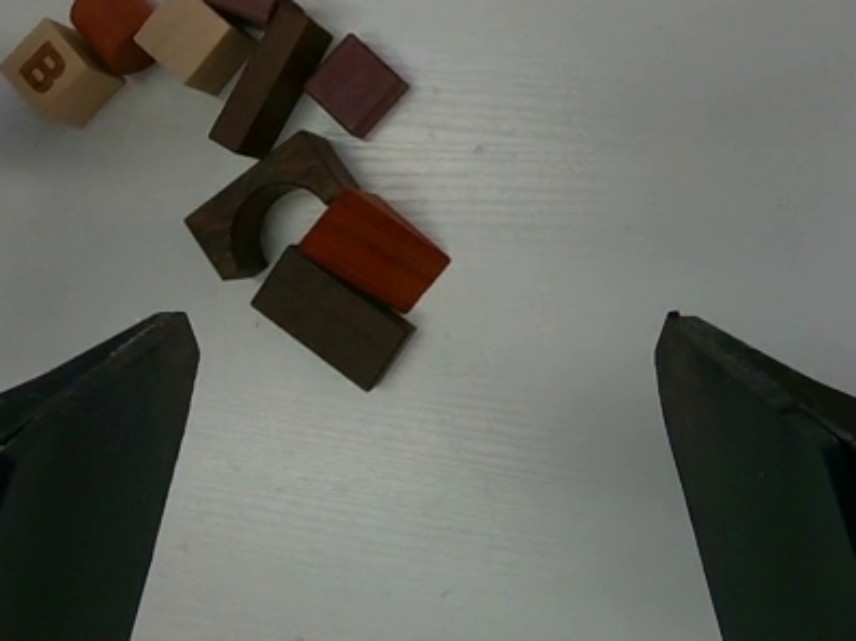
(1) Is the dark block located at (x=334, y=317) within 75 millimeters of the gripper fingertips along a straight line?
Solution: nope
(2) Does the hand show up to the right of the red block located at (x=373, y=250) in the frame?
Solution: yep
(3) Can you tell me whether moving the gripper 50 millimeters forward would leave its fingertips short of the red block located at (x=373, y=250)?
Solution: yep
